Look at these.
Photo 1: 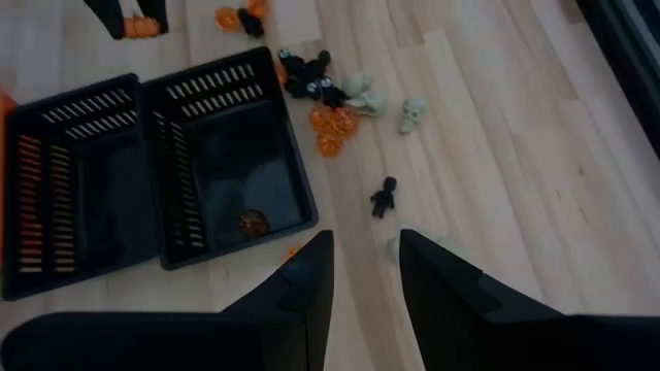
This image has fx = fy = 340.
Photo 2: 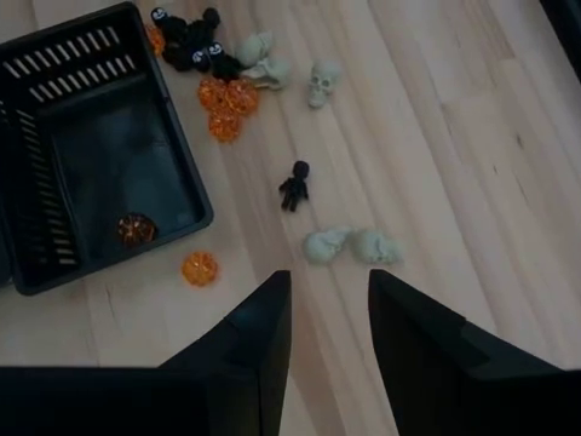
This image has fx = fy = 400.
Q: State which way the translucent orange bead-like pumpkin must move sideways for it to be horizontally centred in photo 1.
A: right
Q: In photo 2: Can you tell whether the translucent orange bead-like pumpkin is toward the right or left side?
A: left
